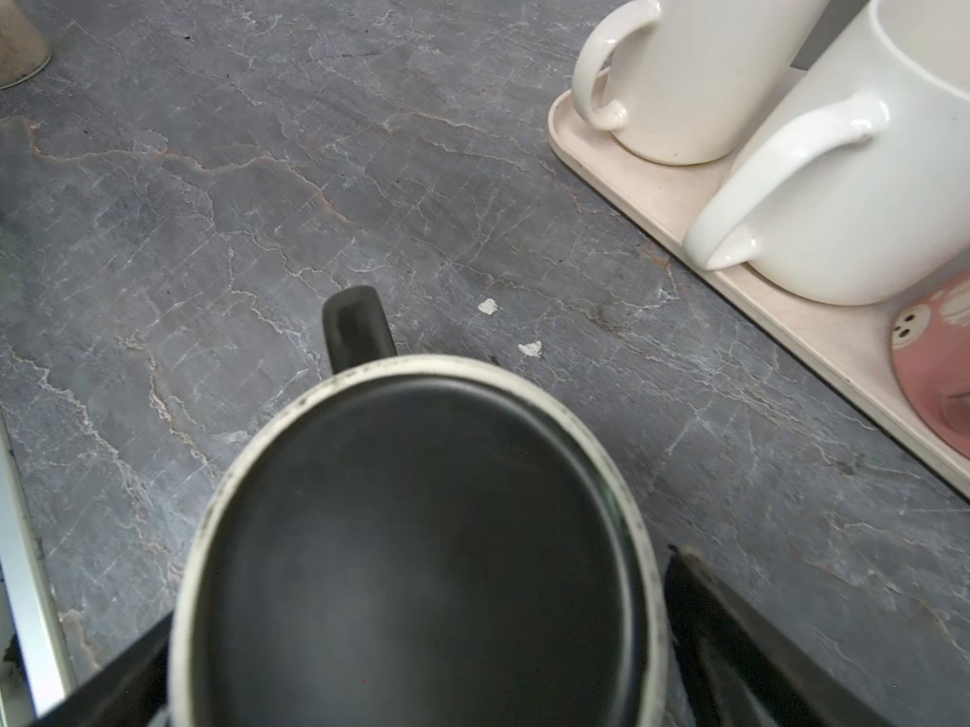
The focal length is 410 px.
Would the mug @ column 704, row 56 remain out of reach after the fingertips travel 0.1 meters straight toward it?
yes
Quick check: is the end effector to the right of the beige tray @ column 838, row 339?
no
